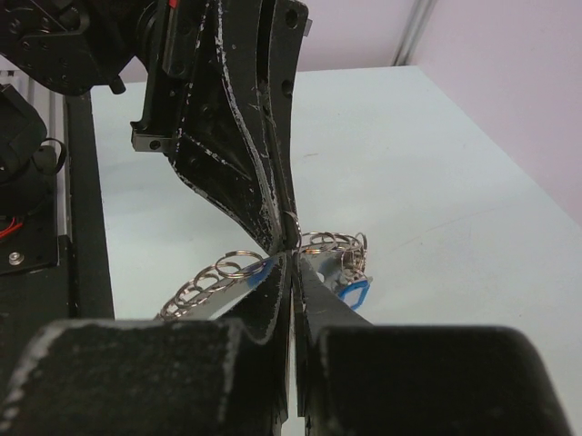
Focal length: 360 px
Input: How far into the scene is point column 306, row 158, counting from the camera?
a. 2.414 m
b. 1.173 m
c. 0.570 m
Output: c.
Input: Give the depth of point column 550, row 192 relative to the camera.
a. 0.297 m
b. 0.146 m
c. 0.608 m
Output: c.
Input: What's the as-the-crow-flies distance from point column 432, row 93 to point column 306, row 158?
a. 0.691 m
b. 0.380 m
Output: b.
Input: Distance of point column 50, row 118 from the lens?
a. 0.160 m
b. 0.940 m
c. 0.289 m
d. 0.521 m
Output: d.
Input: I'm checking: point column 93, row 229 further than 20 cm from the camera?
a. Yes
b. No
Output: a.
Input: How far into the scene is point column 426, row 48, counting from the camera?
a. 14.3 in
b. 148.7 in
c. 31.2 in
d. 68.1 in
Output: c.
